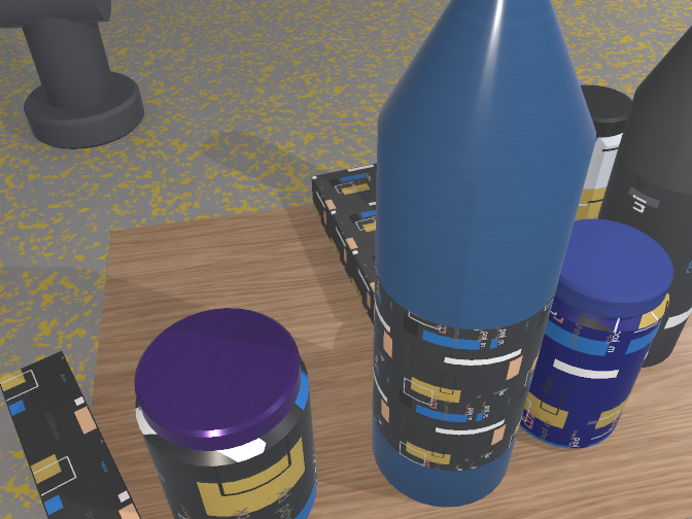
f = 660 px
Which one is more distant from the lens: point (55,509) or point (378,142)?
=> Point (55,509).
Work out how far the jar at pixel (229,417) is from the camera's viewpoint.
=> Looks like 300 millimetres.
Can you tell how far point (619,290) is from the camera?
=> I'd say 337 millimetres.
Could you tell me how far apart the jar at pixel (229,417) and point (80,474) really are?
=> 120 millimetres or so.
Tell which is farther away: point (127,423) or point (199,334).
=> Point (127,423), by depth.
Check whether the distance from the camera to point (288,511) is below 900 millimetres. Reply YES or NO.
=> YES
